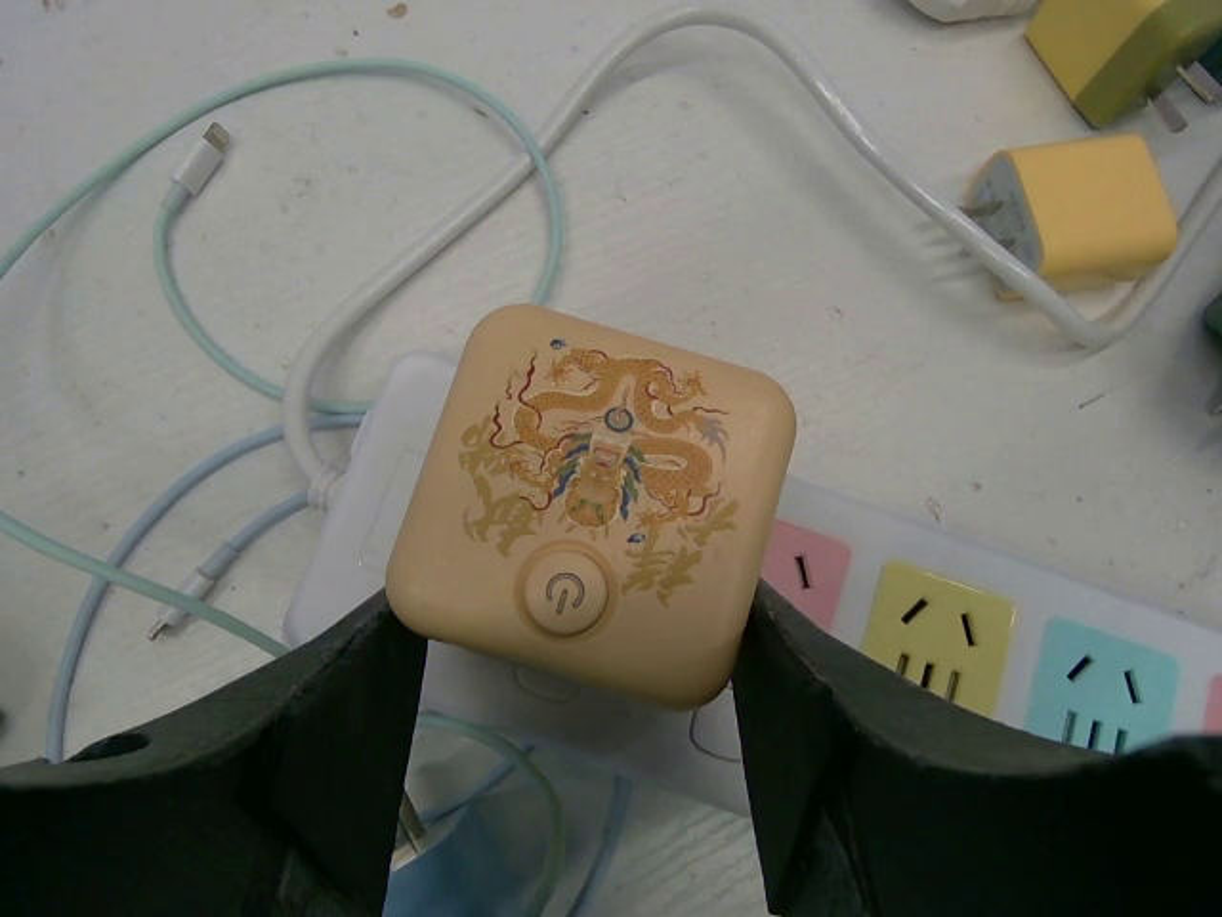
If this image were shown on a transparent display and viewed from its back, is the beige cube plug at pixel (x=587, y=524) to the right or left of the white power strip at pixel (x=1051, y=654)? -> right
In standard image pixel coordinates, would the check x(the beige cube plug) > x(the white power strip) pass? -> no
